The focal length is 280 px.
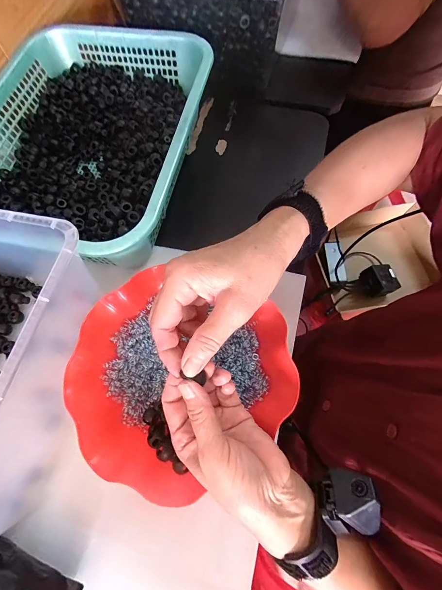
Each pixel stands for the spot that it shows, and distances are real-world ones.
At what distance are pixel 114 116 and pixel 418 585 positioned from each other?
25.38 inches

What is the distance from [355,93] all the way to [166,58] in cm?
40.8

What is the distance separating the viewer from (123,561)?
27.6 centimetres

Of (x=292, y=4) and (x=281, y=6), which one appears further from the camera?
(x=292, y=4)

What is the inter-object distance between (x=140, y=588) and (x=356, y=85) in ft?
2.841

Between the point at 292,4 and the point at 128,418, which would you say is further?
the point at 292,4

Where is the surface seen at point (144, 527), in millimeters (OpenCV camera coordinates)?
(-82, 249, 288)

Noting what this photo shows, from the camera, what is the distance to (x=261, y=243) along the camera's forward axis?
0.201m

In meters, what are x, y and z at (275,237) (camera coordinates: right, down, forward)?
(0.040, -0.041, 0.207)

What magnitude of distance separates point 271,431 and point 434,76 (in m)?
0.803

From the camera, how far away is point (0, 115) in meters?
0.410

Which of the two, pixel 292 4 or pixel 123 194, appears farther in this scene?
pixel 292 4

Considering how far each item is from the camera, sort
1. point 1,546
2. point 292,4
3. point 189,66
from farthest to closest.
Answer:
point 292,4 > point 189,66 > point 1,546

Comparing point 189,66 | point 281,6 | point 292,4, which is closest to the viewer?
point 281,6

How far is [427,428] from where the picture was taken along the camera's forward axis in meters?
0.233

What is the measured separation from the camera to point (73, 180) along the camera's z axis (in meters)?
0.439

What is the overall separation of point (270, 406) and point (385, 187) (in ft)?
0.794

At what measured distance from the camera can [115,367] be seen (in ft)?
1.003

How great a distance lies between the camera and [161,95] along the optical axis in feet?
1.509

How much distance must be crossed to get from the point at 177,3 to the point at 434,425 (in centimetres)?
61.6

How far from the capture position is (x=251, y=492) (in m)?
0.192

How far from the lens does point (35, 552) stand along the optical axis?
0.861 feet

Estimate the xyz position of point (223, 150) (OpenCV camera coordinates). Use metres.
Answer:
(0.004, -0.234, 0.472)
